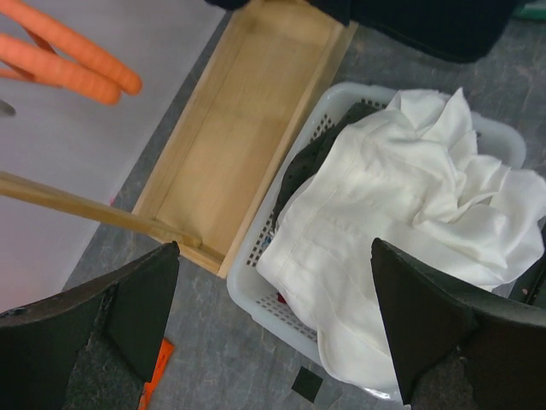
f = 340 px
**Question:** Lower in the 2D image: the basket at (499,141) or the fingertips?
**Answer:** The fingertips

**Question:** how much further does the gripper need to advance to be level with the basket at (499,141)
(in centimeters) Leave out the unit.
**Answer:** 22.6

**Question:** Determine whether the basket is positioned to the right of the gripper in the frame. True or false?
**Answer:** True

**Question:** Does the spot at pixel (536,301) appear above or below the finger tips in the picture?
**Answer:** Below

